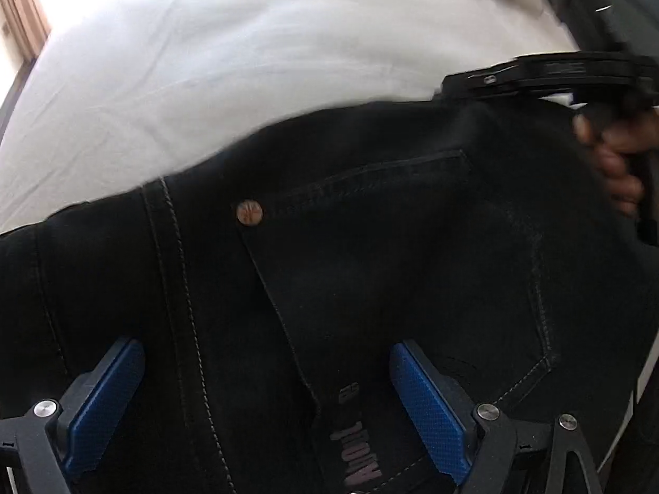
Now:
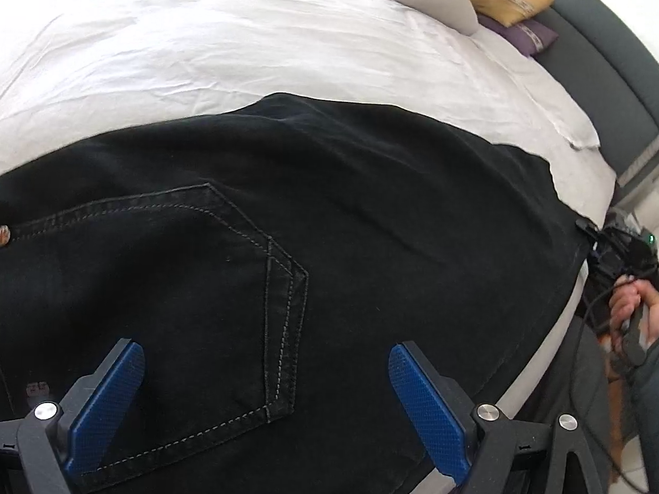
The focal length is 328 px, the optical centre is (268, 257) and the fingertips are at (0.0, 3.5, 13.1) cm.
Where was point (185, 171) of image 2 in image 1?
[438, 139]
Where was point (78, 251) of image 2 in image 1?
[369, 227]
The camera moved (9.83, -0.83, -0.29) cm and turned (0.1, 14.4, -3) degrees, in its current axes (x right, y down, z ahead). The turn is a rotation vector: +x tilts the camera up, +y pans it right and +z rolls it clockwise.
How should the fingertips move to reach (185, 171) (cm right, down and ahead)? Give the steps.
Match in image 1: (438, 139)
Lens distortion: too large to triangulate
Estimated depth ~ 16.5 cm
Right of the camera ~ -4.4 cm
Down from the camera ~ -4.6 cm
Offset = (right, down, depth) - fingertips = (-4.4, -4.6, 16.5) - (0.0, 3.5, 13.1) = (-4.4, -8.1, 3.4) cm
Would the fingertips close on that exact spot? no
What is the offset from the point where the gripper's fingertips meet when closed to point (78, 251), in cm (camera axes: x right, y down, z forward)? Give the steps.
Match in image 1: (369, 227)
Lens distortion: too large to triangulate
Estimated depth ~ 13.2 cm
Right of the camera ~ -8.8 cm
Down from the camera ~ -0.2 cm
Offset = (right, down, depth) - fingertips = (-8.8, -0.2, 13.2) - (0.0, 3.5, 13.1) = (-8.8, -3.7, 0.1) cm
Would the fingertips close on that exact spot? no
